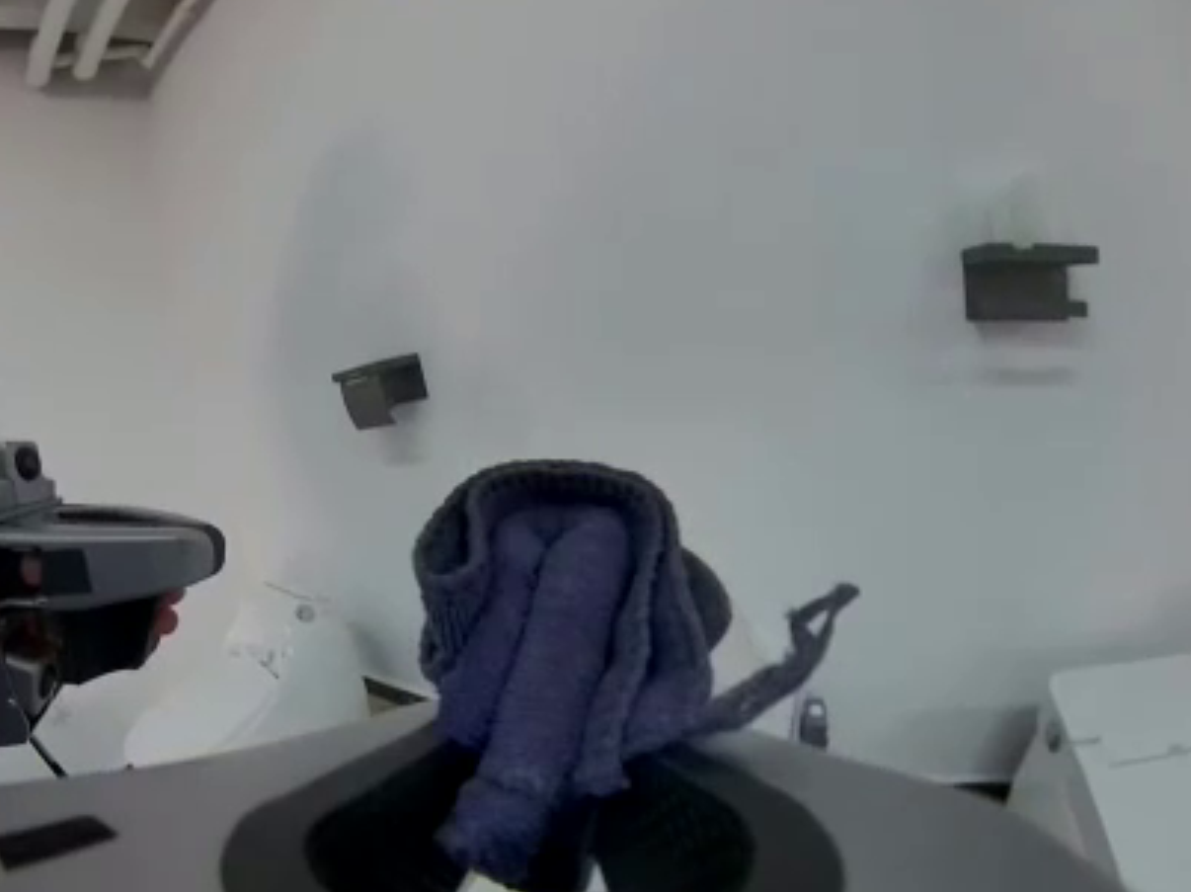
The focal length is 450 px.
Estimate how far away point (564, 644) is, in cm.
8.6
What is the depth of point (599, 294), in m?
0.708
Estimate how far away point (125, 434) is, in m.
1.540
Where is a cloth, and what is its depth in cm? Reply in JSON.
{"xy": [570, 635], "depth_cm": 8.7}
